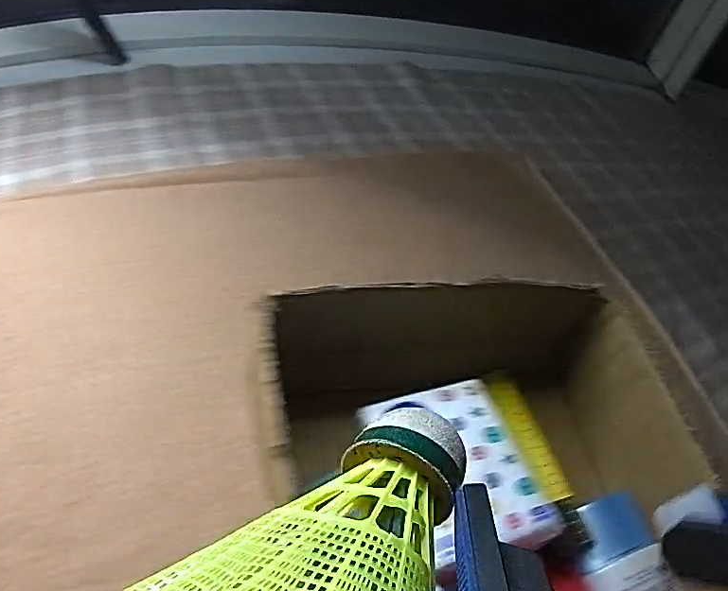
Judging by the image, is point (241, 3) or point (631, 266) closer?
point (631, 266)

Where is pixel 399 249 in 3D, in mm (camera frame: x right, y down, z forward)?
(21, -27, 340)

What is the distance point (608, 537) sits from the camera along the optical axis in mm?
208

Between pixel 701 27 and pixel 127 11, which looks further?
pixel 701 27

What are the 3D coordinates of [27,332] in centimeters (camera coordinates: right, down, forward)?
(-15.9, 1.4, 24.2)

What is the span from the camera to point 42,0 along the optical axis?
0.380m

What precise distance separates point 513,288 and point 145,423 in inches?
6.57

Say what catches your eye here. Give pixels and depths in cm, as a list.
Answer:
- open cardboard box [436, 343]: 25.4 cm
- yellow plastic shuttlecock [332, 561]: 8.3 cm

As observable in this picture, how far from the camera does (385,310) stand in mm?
230

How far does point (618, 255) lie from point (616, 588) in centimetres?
27.6

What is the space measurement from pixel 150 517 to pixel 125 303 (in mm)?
108

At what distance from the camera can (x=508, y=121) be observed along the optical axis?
0.501 metres

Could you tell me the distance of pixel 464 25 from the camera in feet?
1.902

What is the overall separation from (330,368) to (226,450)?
56 mm

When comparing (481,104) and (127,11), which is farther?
(481,104)

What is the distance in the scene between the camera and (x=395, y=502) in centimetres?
10.4

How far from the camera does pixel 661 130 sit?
615 millimetres

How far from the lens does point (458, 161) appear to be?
1.385ft
